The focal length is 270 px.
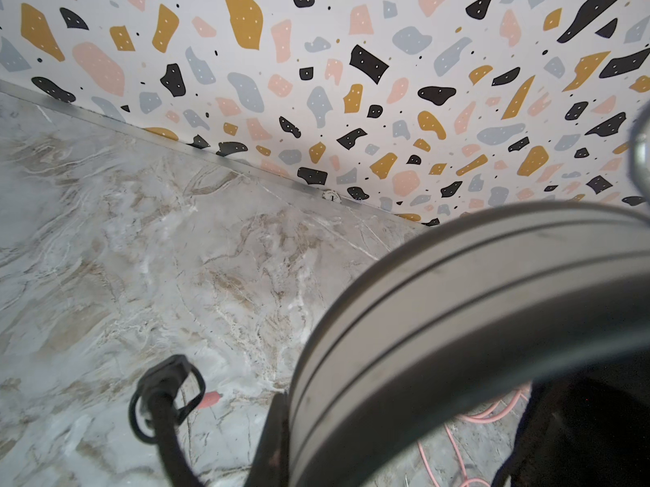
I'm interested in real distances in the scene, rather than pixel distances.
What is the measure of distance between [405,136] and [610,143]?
12.87 inches

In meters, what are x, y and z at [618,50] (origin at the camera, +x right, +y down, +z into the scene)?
(0.354, -0.218, 0.378)

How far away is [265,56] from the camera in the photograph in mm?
354

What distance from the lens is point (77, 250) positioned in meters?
0.289

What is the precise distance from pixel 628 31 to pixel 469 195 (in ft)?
0.856

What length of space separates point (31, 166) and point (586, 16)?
2.183 ft

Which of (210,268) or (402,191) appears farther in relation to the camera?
(402,191)

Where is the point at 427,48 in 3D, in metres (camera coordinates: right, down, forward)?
(0.124, -0.224, 0.362)

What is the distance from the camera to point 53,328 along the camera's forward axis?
24.9 centimetres

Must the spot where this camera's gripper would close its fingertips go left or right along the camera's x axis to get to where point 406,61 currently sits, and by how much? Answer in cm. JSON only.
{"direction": "right", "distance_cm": 11.1}

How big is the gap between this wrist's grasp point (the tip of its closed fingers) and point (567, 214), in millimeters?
91

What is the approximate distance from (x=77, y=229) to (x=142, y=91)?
203 mm

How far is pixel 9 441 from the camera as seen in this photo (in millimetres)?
203

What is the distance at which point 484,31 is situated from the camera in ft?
1.153

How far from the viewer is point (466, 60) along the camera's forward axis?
375mm

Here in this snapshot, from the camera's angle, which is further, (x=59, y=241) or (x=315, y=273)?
(x=315, y=273)

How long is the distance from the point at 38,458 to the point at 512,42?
63.5 centimetres

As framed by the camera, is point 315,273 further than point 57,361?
Yes

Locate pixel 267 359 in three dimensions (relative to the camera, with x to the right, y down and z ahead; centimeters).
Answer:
(-7.3, 13.6, 33.0)

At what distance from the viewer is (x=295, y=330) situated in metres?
0.363

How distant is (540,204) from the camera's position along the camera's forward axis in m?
0.072

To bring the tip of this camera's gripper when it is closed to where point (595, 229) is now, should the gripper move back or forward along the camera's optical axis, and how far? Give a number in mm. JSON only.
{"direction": "back", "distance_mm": 30}

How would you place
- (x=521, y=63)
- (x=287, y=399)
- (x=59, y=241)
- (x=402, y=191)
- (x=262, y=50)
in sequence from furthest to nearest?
(x=402, y=191) → (x=521, y=63) → (x=262, y=50) → (x=59, y=241) → (x=287, y=399)

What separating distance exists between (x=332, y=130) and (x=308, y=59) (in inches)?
4.18

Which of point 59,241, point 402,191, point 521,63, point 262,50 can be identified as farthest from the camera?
point 402,191

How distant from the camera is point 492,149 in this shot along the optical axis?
48.8 centimetres

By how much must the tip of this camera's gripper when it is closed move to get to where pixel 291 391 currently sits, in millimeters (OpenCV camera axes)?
(-1, -16, -15)
